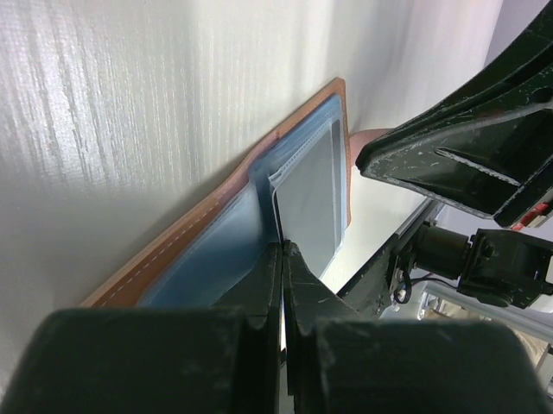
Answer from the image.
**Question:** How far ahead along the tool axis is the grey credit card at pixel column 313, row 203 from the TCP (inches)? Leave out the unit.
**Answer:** 1.1

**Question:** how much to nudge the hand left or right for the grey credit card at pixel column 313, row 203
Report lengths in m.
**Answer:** 0.015 to the right

